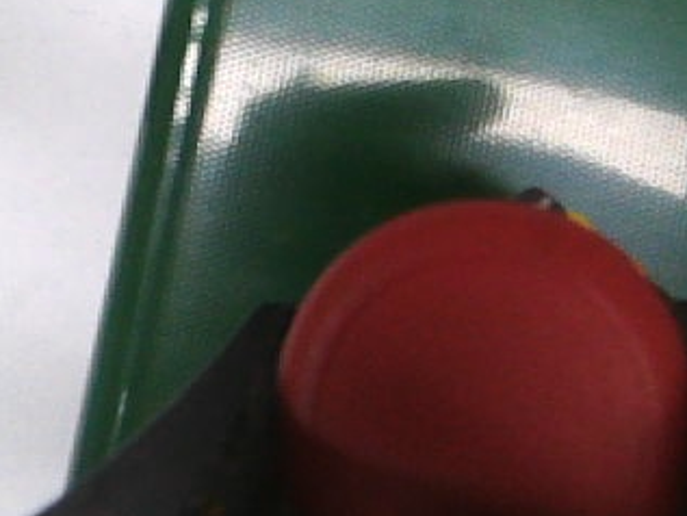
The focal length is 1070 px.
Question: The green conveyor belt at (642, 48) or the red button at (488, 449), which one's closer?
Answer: The red button is closest.

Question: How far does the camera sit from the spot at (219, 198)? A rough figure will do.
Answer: It's roughly 17 cm from the lens.

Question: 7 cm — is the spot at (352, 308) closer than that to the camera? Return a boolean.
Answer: False

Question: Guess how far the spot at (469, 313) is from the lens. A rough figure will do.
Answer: Around 10 cm.

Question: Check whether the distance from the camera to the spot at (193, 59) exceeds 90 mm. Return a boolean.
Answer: True

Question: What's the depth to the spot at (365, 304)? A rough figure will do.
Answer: Approximately 10 cm.

